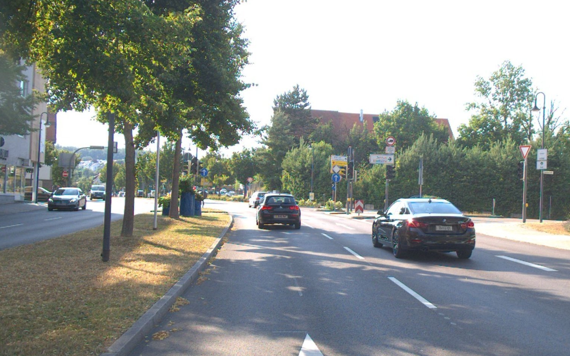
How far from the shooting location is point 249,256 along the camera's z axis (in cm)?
1453

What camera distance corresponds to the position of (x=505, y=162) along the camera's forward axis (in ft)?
176

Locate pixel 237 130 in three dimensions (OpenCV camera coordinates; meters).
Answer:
(-2.13, -2.04, 27.26)

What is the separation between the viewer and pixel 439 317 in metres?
7.54

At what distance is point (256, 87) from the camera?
54.5 ft

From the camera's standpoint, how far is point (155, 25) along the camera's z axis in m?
8.45

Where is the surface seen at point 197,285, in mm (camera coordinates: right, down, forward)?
(-1436, 1682, 10047)

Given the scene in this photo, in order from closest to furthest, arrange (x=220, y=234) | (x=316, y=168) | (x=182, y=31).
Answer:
1. (x=182, y=31)
2. (x=220, y=234)
3. (x=316, y=168)

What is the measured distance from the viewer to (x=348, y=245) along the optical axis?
17485mm

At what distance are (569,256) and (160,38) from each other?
1188 cm

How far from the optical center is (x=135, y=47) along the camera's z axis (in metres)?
8.91

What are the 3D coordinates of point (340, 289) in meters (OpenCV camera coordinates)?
(0.89, 1.70, 9.67)

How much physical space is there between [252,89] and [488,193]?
4322cm

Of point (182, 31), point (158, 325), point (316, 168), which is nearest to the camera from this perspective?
point (158, 325)

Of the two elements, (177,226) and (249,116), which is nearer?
(177,226)

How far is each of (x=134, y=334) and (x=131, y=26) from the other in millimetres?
4298

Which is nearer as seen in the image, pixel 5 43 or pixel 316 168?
pixel 5 43

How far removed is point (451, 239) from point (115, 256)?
726 centimetres

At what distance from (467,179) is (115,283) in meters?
50.3

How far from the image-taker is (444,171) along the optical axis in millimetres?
57091

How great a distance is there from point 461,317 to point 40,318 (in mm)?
4940

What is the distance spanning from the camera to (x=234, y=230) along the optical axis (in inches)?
938

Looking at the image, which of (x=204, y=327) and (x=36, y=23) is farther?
(x=36, y=23)
